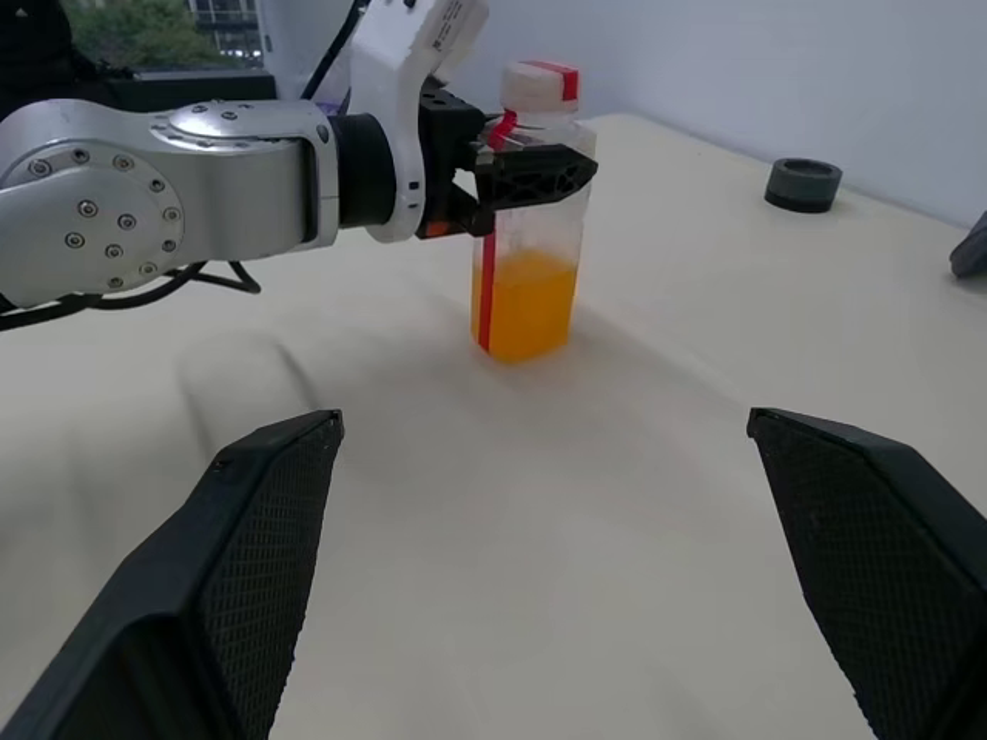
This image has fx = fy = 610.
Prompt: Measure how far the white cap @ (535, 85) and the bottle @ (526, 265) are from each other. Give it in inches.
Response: 3.6

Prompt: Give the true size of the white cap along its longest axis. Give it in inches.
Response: 1.5

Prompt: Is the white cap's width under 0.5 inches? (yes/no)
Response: no

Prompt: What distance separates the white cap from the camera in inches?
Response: 11.4

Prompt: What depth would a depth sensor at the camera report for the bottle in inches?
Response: 13.2

